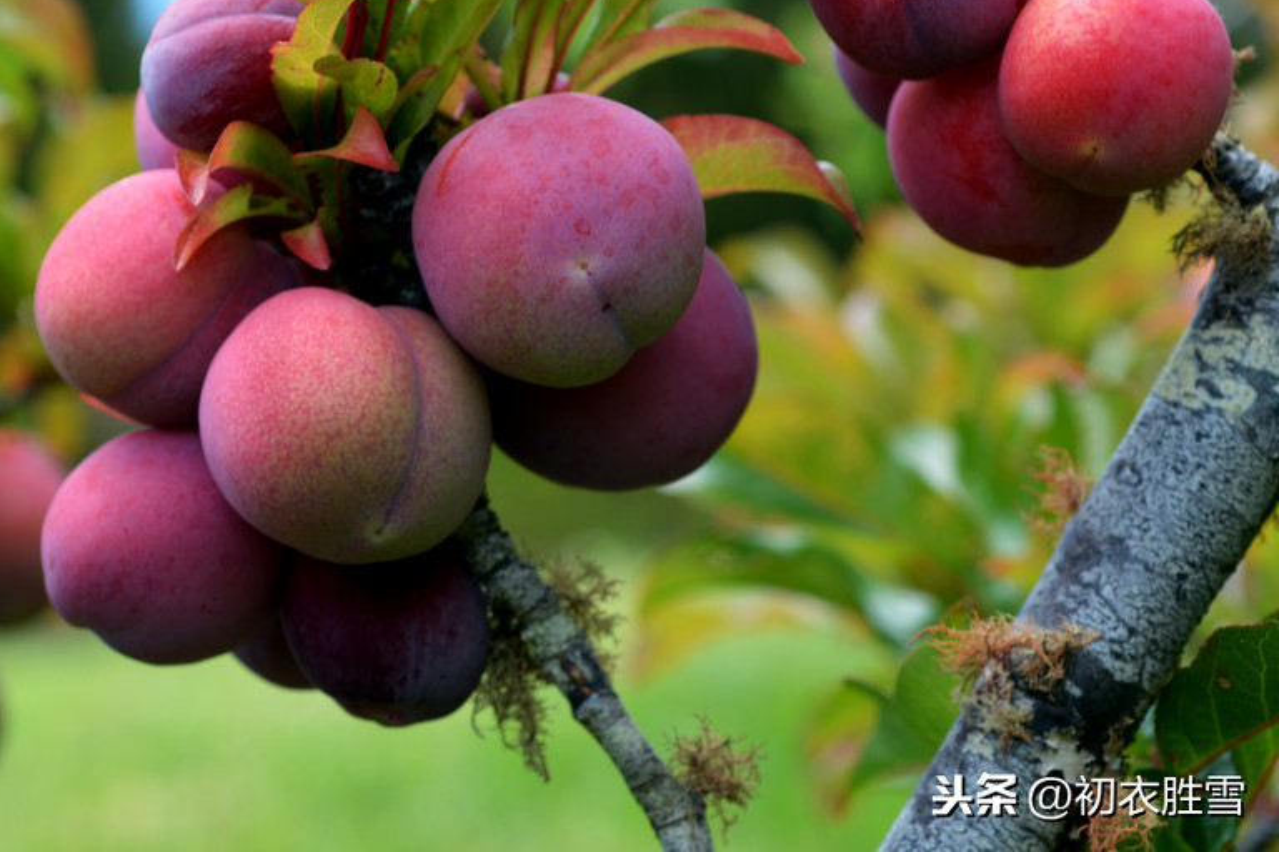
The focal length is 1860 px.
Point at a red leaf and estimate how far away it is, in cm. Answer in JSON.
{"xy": [758, 160], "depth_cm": 37.2}
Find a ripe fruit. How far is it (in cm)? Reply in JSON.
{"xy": [560, 235], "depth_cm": 32.3}
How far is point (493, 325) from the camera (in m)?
0.327
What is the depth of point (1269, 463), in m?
0.361
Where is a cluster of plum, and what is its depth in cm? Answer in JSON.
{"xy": [362, 385], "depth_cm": 32.2}
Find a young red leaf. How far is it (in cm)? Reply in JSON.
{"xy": [676, 44], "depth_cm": 38.4}
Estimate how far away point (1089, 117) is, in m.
0.343
